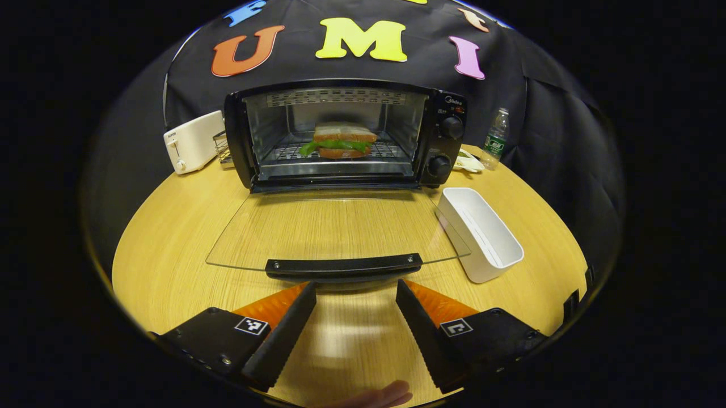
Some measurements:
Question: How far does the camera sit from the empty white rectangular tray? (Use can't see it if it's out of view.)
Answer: Somewhere near 20.8cm.

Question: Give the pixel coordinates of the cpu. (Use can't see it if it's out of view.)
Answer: can't see it

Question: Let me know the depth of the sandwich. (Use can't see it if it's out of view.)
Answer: That's 26.3cm.

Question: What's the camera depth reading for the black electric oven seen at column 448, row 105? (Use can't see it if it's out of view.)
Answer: 17.9cm from the camera.

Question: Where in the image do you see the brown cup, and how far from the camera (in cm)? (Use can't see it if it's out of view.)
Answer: can't see it

